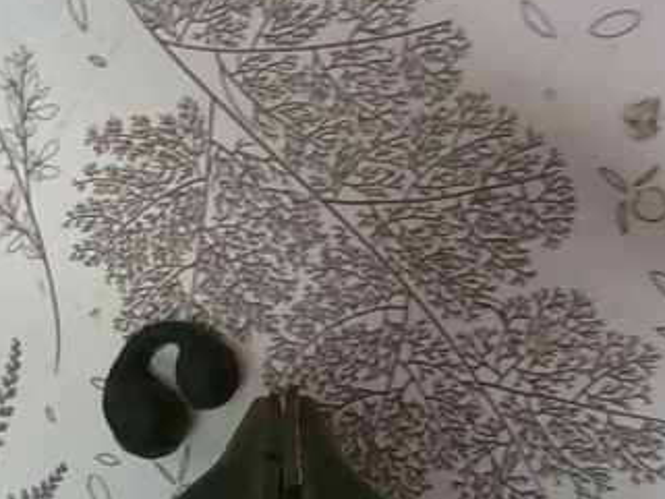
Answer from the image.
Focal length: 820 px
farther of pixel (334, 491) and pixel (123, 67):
pixel (123, 67)
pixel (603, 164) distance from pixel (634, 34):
0.02 m
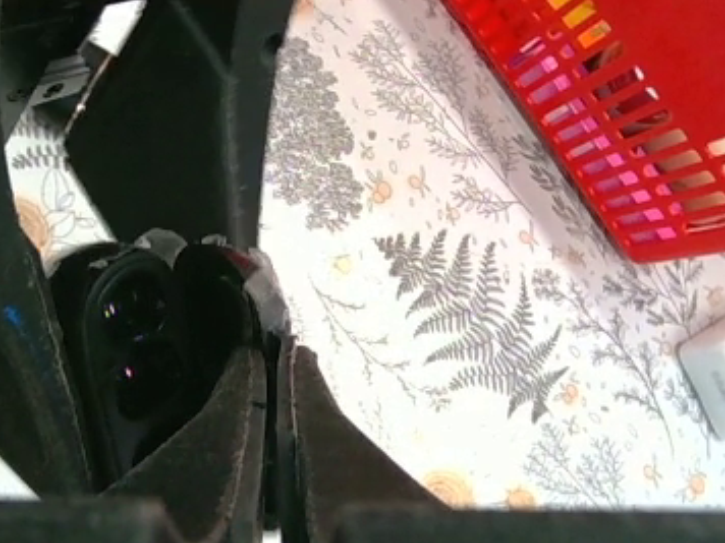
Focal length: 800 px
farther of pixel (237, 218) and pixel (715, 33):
pixel (715, 33)
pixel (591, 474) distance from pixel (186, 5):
0.46 m
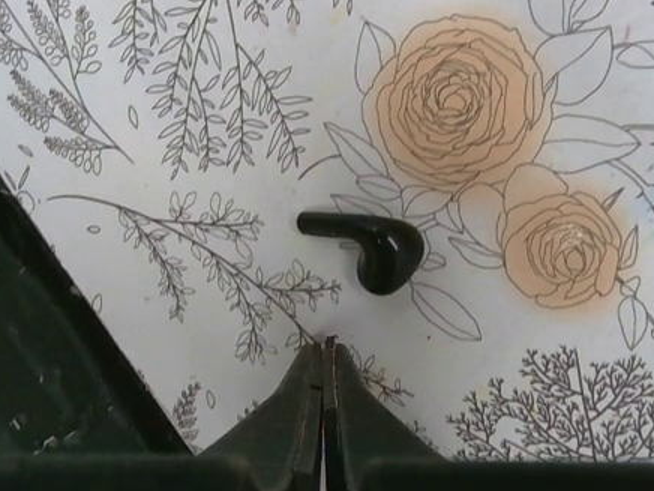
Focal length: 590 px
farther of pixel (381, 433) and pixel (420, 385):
pixel (420, 385)
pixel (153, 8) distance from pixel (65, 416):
0.12 m
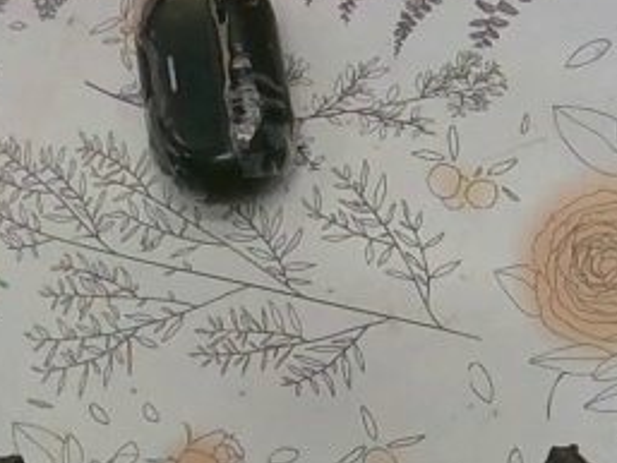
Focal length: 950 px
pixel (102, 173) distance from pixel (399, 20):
0.10 m
